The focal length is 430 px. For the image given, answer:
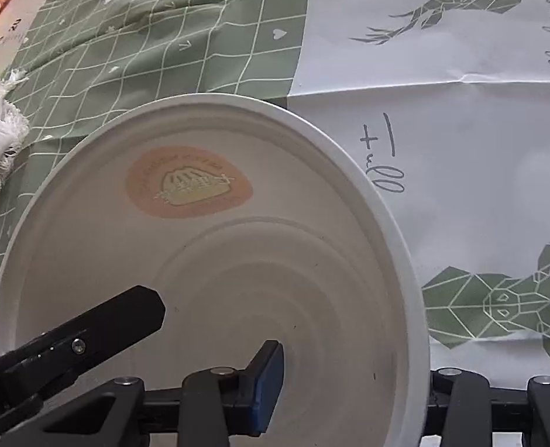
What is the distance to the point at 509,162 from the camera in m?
0.26

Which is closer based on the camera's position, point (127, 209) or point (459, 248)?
point (127, 209)

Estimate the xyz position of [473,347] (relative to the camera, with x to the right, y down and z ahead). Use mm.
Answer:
(112, 71, 224)

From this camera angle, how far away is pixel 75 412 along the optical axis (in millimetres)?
73

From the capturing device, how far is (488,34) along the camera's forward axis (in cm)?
31.3

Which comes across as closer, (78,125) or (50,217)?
(50,217)

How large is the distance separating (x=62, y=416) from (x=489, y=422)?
79 mm

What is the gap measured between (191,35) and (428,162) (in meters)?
0.29

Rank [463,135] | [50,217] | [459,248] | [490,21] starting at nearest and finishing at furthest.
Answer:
[50,217]
[459,248]
[463,135]
[490,21]

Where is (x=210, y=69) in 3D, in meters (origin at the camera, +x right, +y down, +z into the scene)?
(-0.064, -0.146, 0.398)

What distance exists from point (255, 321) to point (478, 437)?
0.10m

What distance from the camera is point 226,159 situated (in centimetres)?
13.1

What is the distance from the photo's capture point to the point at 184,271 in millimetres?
156

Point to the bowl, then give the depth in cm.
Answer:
[212,264], 15.4 cm

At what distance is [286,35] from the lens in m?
0.39

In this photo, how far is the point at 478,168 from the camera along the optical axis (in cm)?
26.7

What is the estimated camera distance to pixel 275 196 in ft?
0.44

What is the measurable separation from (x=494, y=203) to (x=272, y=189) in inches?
7.27
